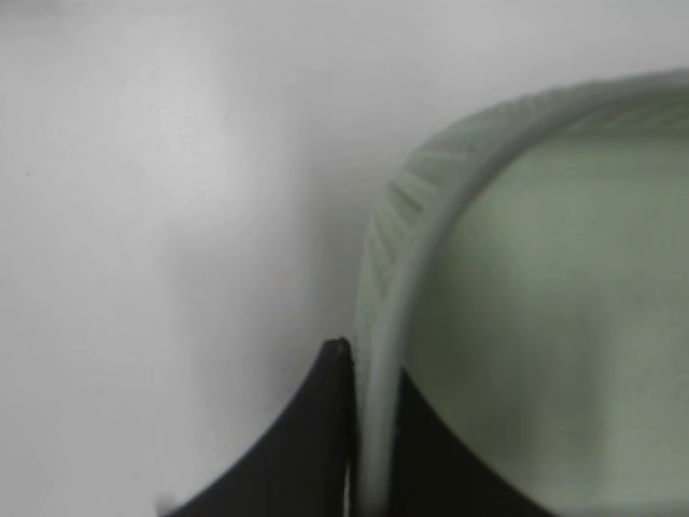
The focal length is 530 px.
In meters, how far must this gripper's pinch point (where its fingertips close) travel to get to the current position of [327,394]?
0.029

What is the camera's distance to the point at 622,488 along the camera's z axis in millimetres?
192

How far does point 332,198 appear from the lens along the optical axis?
0.699 feet

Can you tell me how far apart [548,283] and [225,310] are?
0.124m

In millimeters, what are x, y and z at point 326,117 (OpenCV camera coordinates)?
(-7, -48, 207)

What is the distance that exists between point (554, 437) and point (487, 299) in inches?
2.20

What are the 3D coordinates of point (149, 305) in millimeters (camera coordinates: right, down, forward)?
(-78, 26, 211)

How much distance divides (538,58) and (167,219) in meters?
0.160

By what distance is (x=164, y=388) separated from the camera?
8.61 inches

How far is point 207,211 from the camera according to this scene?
0.680 feet

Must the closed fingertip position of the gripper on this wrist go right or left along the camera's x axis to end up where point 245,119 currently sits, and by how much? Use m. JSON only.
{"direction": "left", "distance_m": 0.040}

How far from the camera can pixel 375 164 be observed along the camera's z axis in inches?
8.36

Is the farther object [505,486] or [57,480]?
[57,480]

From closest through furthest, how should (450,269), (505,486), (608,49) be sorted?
(505,486) → (450,269) → (608,49)

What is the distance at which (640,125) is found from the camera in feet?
0.592

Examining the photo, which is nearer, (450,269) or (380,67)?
(450,269)

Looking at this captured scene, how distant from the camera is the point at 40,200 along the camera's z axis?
0.198 m

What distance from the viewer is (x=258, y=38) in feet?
0.648

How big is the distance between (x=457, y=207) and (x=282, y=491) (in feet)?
0.410

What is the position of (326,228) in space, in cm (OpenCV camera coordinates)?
(-0.7, -0.5, 21.5)

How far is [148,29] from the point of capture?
0.629 ft

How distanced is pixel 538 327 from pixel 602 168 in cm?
5.7

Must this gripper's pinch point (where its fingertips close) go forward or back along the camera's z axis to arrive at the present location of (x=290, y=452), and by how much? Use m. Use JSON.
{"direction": "back", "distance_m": 0.045}

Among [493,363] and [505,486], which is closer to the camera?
[505,486]

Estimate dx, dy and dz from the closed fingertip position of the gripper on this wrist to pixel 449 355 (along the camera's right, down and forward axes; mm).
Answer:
(33, 6, 55)

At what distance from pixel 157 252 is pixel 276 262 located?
46 millimetres

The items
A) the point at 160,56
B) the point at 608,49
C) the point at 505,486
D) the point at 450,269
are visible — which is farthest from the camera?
the point at 608,49
